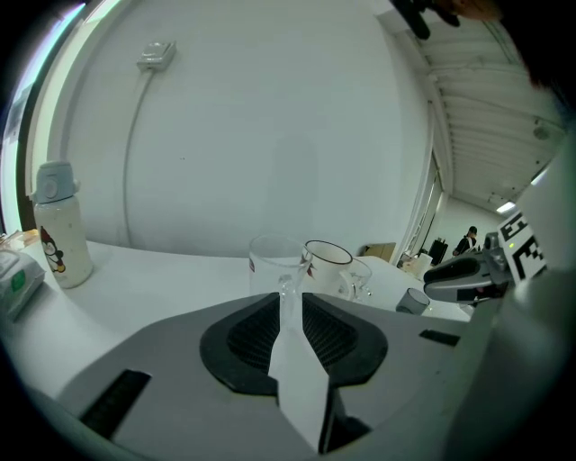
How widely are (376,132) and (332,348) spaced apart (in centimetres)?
81.1

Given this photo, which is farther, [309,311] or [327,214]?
[327,214]

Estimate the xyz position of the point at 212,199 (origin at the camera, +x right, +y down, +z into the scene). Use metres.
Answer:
(-0.212, -0.082, 0.338)

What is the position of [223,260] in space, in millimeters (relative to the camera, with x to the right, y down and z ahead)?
(-150, 71, 283)

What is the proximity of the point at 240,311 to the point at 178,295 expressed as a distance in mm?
182

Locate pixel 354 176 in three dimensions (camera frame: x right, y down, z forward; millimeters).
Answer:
(280, -233, 538)

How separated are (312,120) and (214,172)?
1.143 ft

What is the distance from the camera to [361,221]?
67.0 cm

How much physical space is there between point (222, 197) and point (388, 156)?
85.3 cm

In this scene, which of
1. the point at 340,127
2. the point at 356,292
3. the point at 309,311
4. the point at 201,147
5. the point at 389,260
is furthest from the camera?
the point at 389,260

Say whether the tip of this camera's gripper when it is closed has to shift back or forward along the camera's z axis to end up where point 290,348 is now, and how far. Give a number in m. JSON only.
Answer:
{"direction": "forward", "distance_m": 0.028}

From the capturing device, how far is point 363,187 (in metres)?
0.591

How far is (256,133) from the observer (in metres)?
0.323

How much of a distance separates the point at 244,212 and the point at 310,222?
252 mm

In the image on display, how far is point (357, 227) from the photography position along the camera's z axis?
67.2 cm

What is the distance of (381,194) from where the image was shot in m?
0.689

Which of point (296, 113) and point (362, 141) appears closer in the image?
point (296, 113)

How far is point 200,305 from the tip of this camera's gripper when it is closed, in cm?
16.2

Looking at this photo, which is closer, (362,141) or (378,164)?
(362,141)

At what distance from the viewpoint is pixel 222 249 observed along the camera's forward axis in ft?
1.305

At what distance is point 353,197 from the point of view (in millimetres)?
581

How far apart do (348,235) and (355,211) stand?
0.128 metres

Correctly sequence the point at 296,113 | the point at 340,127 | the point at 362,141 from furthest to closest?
the point at 362,141 > the point at 340,127 > the point at 296,113

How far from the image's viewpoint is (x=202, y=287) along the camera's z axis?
195 millimetres

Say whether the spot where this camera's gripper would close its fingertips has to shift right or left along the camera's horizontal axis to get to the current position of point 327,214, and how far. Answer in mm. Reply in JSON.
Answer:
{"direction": "right", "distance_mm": 143}

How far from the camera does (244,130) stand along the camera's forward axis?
30.7 centimetres

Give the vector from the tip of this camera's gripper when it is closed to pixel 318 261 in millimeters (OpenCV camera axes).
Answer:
(30, -10, 68)
